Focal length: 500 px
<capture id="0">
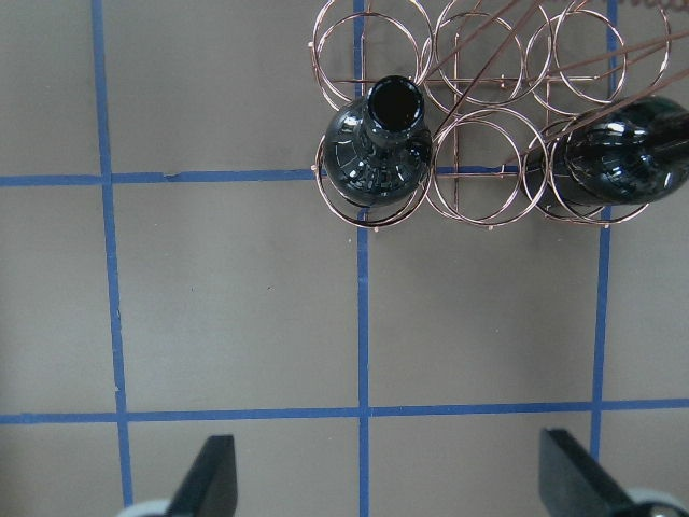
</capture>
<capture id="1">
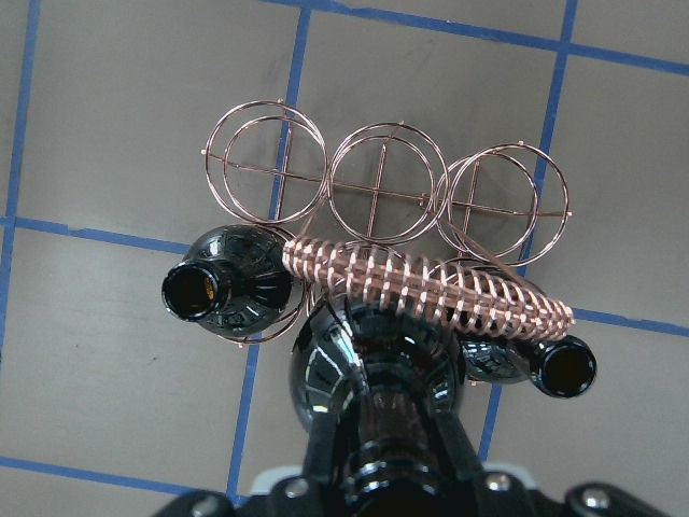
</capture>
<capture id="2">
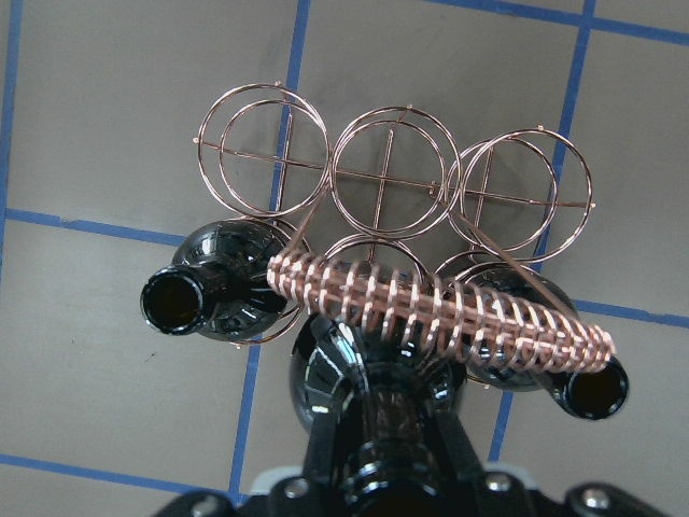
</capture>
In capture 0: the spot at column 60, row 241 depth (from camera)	0.48m.
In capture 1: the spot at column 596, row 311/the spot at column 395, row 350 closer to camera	The spot at column 395, row 350.
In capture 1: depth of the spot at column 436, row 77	0.45m.
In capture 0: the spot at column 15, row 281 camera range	0.48m.
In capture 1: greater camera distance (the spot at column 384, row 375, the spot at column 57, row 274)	The spot at column 57, row 274.
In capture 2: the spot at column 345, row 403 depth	0.17m.
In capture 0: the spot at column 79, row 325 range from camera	0.49m.
